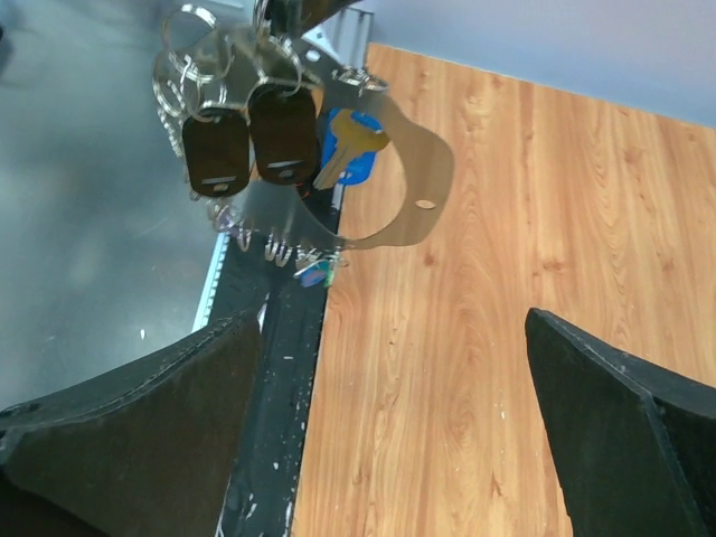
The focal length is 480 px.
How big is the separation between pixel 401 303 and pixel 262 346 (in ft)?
0.532

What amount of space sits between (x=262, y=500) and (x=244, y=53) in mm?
424

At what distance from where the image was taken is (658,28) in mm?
681

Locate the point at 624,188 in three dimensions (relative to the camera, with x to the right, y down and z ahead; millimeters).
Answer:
(399, -119, 683)

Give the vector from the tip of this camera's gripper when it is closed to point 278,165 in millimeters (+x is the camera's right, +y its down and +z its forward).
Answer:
(-34, -53, 20)

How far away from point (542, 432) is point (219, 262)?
405mm

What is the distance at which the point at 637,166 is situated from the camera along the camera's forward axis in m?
0.705

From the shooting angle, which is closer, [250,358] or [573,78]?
[250,358]

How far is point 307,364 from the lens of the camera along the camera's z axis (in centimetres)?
51.4

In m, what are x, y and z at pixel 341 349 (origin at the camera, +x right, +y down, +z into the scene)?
(-0.016, 0.088, 0.528)

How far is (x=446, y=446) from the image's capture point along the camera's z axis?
501 mm

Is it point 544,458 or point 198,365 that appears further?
point 544,458

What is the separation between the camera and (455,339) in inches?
21.69

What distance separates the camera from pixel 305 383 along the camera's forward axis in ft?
1.661

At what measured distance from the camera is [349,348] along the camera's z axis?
1.737 ft

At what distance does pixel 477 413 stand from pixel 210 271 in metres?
0.331

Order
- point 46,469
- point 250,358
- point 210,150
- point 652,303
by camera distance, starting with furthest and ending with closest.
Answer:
1. point 652,303
2. point 210,150
3. point 250,358
4. point 46,469

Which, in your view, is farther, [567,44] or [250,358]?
[567,44]

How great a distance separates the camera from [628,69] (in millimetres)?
750

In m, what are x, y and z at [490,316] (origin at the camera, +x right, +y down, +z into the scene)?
(0.161, 0.057, 0.569)

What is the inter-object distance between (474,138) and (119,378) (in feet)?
2.139

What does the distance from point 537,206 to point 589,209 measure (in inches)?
3.19

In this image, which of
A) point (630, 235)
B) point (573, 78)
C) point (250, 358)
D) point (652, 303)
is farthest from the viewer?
point (573, 78)

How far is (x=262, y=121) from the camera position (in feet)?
0.517

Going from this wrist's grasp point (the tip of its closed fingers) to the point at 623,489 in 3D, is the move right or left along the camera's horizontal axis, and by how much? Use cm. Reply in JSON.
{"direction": "right", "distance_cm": 4.2}

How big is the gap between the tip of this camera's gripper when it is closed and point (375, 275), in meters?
0.420

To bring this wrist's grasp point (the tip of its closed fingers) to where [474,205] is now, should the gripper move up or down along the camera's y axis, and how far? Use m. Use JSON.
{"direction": "up", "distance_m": 0.101}
